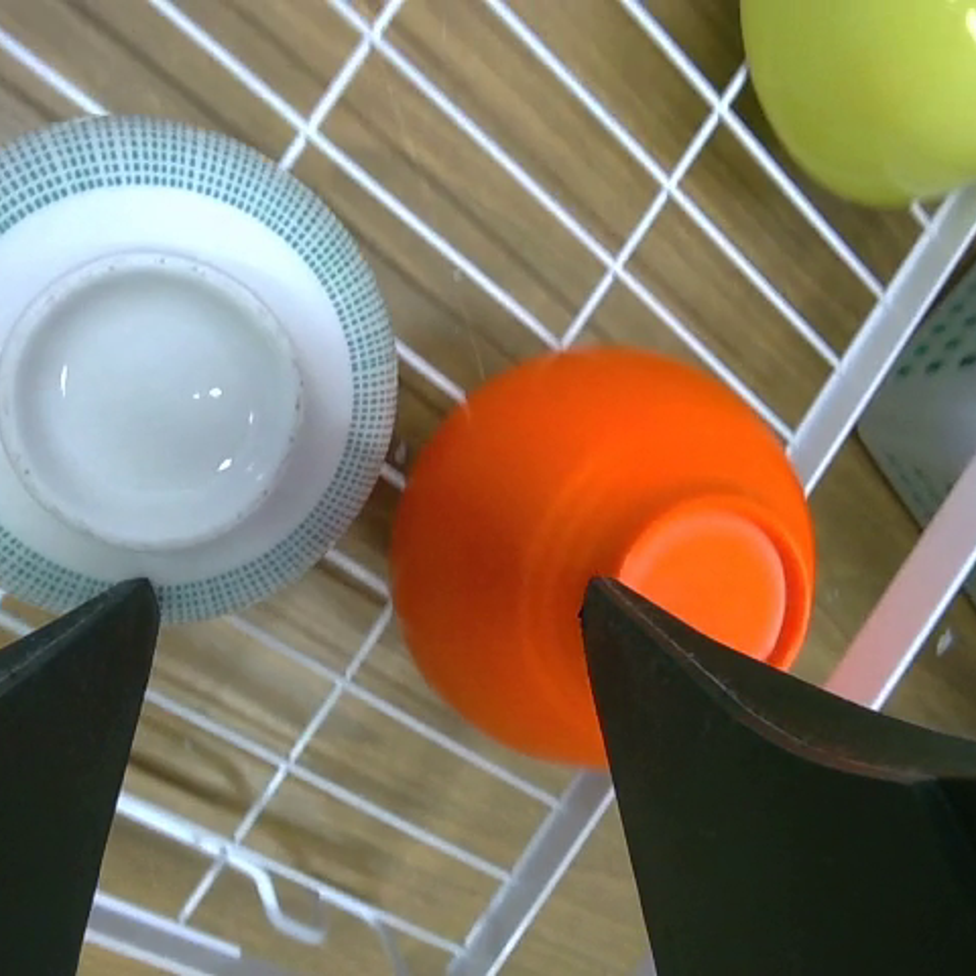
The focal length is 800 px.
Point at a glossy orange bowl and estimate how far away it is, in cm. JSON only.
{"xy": [598, 462], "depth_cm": 17.5}
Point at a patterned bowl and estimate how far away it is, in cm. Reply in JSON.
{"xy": [133, 356], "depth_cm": 14.2}
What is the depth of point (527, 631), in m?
0.174
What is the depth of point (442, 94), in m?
0.234
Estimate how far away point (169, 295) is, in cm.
13.9
